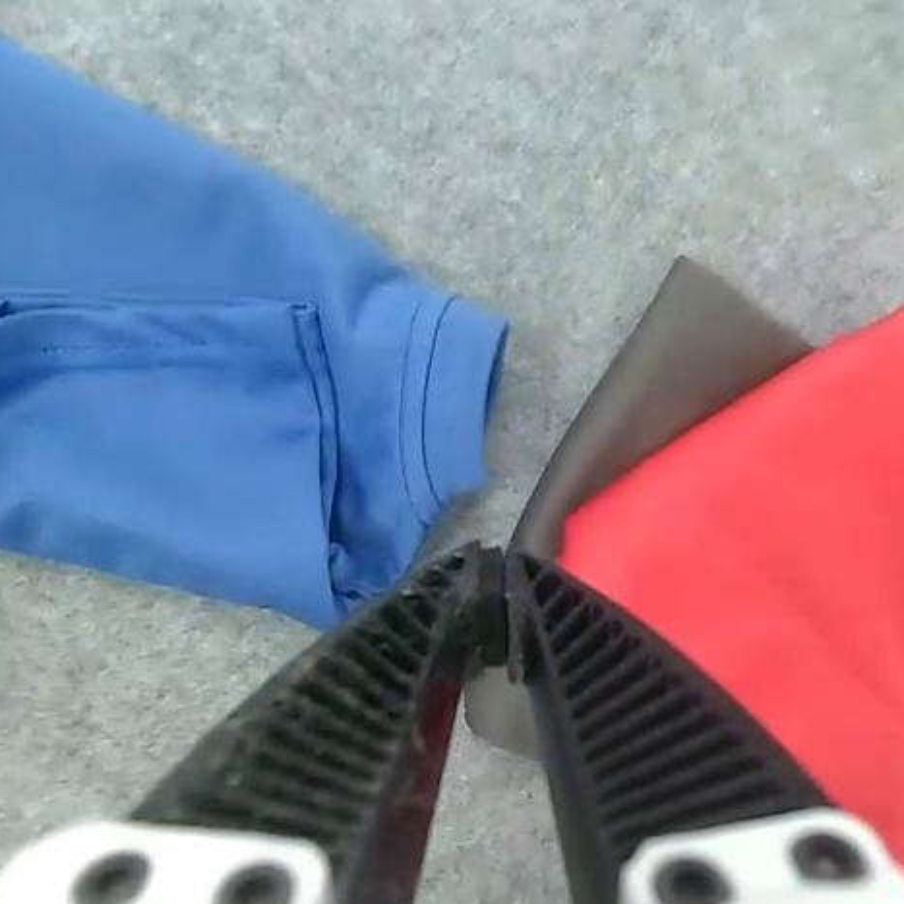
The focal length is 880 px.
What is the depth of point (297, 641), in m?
0.26
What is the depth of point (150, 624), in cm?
25.4
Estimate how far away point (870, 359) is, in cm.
26.7
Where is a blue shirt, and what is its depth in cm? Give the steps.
Pixel: (210, 395)
Edge pixels: (133, 576), (236, 157)
Size in pixels = sqrt((236 - 133)^2 + (576 - 157)^2) = 431 px
Physical size: about 11.9 cm
Distance from the camera = focal length * physical size / size in pixels = 880 * 11.9 / 431 = 24.3 cm
